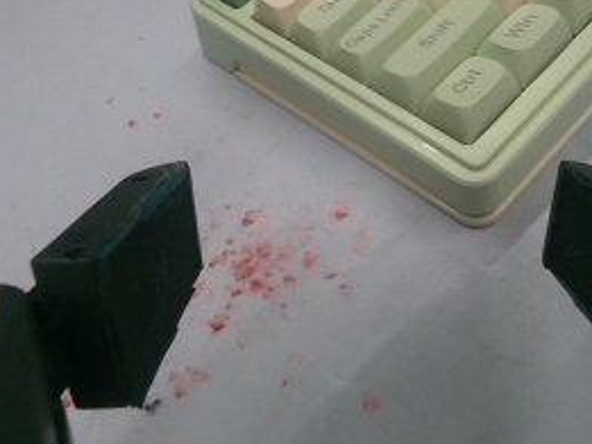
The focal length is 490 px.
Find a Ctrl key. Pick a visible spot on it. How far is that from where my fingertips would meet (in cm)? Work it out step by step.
Where the fingertips would meet: pixel (369, 203), depth ~ 10.8 cm
Ctrl key: pixel (479, 89), depth ~ 12.7 cm
Ahead = object depth - fingertip depth = 12.7 - 10.8 = 1.9 cm
Right of the fingertips ~ 2.9 cm
Down from the fingertips ~ -3.0 cm
Straight-line distance = sqrt(ahead**2 + right**2 + down**2) = sqrt(1.9**2 + 2.9**2 + (-3.0)**2) = 4.6 cm
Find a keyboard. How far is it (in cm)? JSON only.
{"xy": [447, 57], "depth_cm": 13.6}
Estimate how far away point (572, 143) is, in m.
0.14
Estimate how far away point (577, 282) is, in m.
0.10
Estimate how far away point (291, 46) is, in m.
0.16
